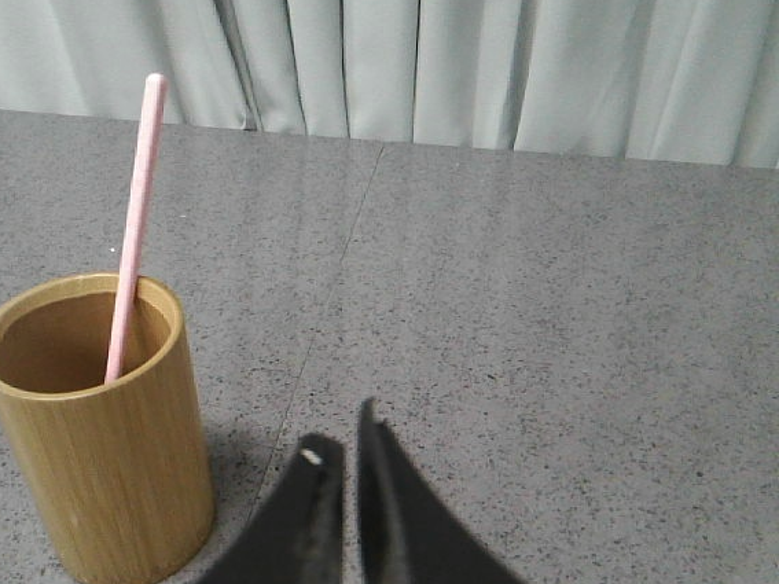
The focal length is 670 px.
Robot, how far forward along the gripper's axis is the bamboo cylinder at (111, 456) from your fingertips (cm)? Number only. 13.3
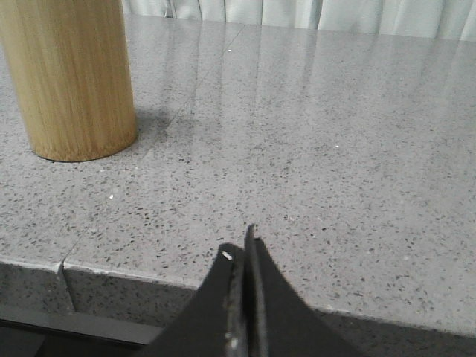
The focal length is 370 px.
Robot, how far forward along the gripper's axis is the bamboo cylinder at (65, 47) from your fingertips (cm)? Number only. 14.1
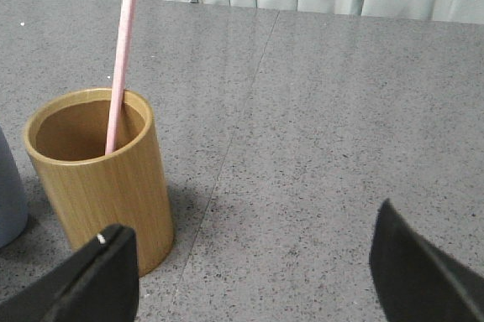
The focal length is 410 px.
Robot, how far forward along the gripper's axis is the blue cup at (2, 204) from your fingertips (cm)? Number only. 18.9
